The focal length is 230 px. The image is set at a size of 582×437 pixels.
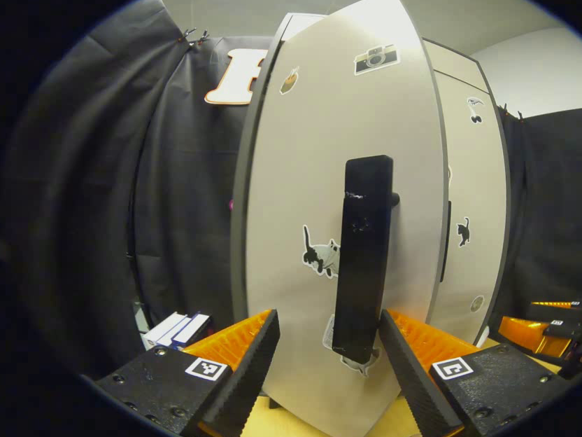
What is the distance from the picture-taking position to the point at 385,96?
140 millimetres

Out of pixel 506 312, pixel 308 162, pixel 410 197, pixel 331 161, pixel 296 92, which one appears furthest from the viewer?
pixel 506 312

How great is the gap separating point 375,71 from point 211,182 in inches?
22.99

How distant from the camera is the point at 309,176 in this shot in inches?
8.12

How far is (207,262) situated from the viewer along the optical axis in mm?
654

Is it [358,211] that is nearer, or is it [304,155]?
[358,211]

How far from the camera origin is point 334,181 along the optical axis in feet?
0.595

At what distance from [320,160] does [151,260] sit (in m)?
0.646

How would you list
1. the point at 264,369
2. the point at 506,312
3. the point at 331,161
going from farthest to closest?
the point at 506,312
the point at 331,161
the point at 264,369

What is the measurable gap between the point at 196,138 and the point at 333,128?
59.3cm

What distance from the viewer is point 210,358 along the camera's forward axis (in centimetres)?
8.2

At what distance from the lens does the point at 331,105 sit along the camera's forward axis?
188 millimetres

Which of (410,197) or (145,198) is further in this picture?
(145,198)

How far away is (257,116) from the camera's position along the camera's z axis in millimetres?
296

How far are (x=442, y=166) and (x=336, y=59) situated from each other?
0.189m

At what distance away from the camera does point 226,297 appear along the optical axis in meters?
0.667

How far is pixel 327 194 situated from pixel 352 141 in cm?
5.5

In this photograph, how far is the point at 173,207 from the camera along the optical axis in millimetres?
626

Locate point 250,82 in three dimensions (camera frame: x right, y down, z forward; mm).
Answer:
(-158, -514, 617)

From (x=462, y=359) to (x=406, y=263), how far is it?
8.2 centimetres

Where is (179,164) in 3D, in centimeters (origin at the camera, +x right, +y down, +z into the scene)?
(-35.6, -18.4, 62.3)

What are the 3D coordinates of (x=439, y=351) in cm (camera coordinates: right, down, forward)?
(6.8, 7.6, 7.2)

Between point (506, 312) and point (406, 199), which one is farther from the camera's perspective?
point (506, 312)
